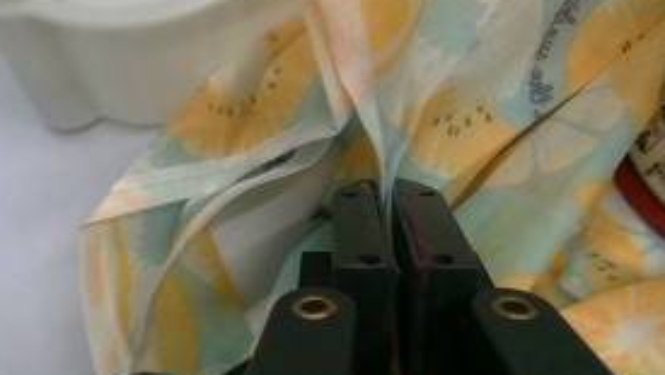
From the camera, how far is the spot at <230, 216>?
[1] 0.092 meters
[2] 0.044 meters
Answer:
1
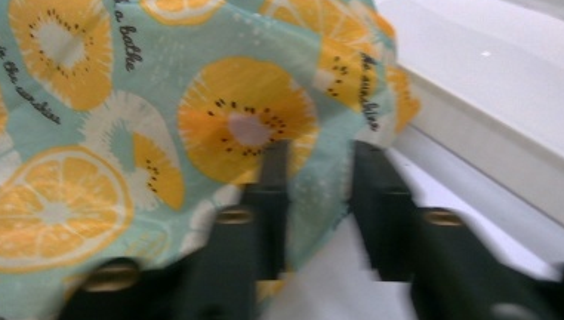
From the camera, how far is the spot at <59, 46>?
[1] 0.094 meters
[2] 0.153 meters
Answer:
2
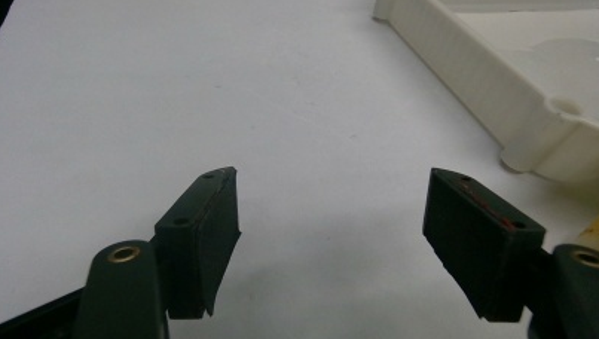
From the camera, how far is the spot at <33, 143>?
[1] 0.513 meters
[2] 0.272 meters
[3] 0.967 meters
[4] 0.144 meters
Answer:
4
